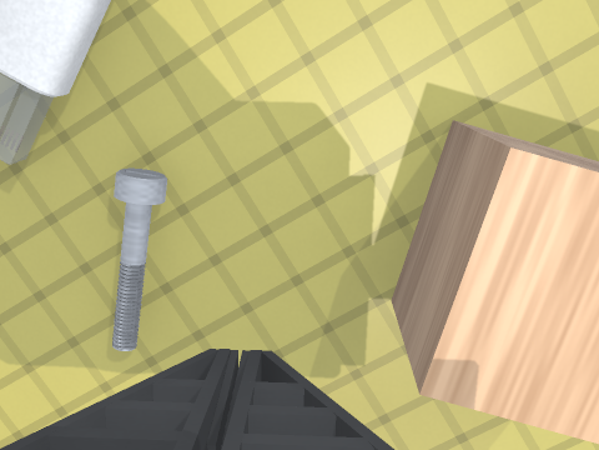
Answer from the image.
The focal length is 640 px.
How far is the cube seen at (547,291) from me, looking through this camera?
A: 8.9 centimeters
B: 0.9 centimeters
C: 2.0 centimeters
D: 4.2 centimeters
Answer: A: 8.9 centimeters
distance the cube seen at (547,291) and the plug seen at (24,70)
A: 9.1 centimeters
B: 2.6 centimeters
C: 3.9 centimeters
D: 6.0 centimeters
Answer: A: 9.1 centimeters
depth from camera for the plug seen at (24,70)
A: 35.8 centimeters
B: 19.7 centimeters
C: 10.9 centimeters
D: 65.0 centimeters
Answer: C: 10.9 centimeters
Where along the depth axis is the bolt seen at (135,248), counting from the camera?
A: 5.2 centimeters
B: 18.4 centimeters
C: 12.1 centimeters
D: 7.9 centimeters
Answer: C: 12.1 centimeters
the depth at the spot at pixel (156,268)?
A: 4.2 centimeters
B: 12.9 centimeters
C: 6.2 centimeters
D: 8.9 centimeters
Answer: B: 12.9 centimeters
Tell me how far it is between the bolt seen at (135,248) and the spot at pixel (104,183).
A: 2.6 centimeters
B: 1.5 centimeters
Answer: B: 1.5 centimeters
